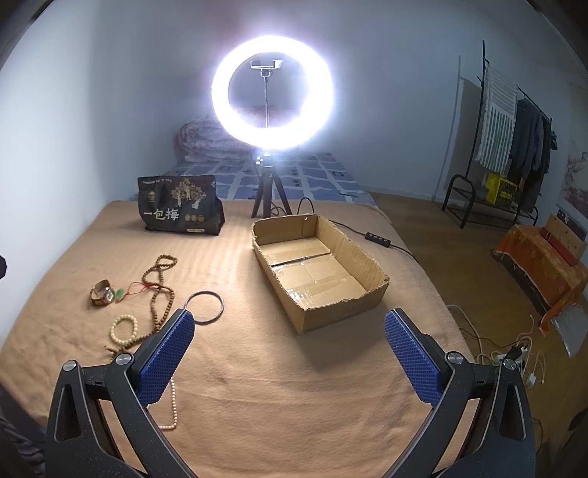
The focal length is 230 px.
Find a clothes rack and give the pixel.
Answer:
[514, 147]

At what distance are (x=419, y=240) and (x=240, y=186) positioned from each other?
3.610 feet

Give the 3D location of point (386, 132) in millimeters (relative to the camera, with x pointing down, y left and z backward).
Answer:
(-920, -792, -1571)

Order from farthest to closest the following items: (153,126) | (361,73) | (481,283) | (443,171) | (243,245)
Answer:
1. (443,171)
2. (361,73)
3. (481,283)
4. (153,126)
5. (243,245)

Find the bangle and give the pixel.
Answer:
(204, 306)

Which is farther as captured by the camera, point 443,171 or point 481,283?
point 443,171

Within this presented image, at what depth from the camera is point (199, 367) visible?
0.856 ft

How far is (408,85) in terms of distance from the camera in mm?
1315

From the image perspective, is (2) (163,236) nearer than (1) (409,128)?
Yes

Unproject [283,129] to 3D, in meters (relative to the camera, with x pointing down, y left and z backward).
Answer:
(-0.247, 0.014, -0.441)

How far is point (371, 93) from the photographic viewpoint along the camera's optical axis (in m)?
1.39

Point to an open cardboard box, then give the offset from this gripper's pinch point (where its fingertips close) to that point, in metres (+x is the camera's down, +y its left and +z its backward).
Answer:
(319, 272), offset (0.018, -0.058, -0.311)

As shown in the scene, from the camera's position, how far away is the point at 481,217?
5.361 feet

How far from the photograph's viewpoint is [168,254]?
46.0 centimetres

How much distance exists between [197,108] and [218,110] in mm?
1231

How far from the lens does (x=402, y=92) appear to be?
1358mm

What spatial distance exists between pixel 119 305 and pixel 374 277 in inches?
18.66

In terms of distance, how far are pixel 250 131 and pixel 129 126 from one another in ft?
2.14

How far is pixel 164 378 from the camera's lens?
7.1 centimetres

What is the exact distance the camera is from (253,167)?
1098mm
